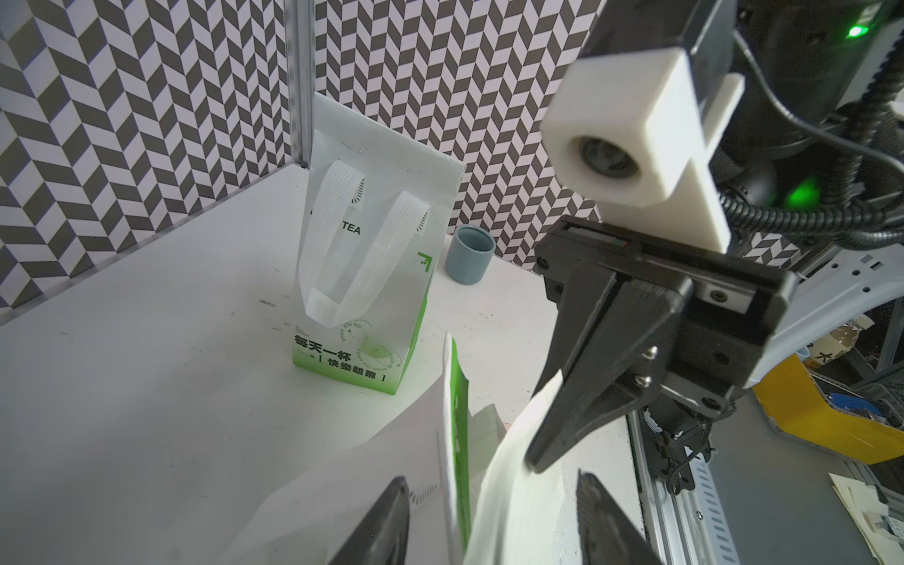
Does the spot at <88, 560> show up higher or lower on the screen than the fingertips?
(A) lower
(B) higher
(A)
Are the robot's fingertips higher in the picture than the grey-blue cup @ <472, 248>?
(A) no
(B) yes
(A)
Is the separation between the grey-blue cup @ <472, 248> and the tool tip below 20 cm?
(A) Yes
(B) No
(B)
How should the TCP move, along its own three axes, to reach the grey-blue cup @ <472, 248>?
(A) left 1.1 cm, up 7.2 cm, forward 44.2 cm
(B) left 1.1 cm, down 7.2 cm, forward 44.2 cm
(B)
